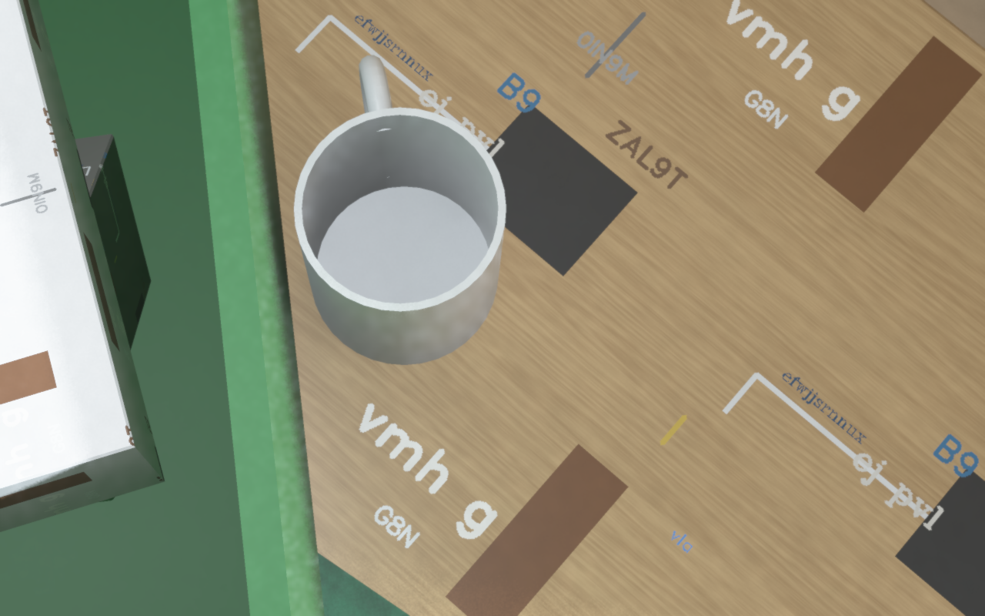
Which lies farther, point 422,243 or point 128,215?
point 422,243

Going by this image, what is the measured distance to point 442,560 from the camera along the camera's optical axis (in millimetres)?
825

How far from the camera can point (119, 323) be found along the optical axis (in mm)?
686

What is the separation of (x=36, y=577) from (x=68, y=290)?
21.0 centimetres

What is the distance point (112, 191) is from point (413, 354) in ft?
0.48

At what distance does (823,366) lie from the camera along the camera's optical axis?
84.9 cm

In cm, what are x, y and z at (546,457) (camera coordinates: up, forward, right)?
(-6.3, 83.6, 2.3)

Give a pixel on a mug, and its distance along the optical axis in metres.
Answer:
(400, 229), 0.854 metres

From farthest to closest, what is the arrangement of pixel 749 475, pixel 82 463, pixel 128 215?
pixel 749 475
pixel 128 215
pixel 82 463

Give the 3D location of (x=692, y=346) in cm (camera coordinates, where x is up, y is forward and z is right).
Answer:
(-1.6, 84.9, 8.6)

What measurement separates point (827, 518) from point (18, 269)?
14.31 inches

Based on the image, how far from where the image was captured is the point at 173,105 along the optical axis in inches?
33.98

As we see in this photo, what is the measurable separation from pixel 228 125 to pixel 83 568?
259mm

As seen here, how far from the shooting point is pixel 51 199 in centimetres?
65.6

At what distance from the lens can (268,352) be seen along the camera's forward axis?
647mm

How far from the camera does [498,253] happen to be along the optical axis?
76.8 centimetres

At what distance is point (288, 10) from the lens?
2.887 ft

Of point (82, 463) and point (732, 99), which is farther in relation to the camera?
point (732, 99)
